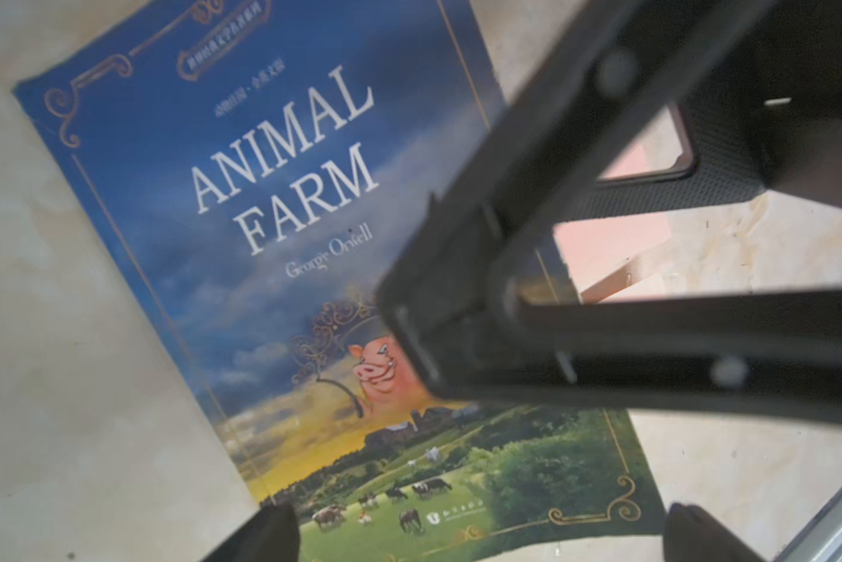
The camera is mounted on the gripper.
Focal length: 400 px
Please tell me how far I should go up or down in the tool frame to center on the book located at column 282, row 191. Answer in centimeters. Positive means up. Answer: 5.3
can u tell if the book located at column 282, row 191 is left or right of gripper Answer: left
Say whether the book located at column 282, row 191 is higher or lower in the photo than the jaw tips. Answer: higher
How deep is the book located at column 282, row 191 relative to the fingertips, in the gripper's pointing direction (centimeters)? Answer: 6.9
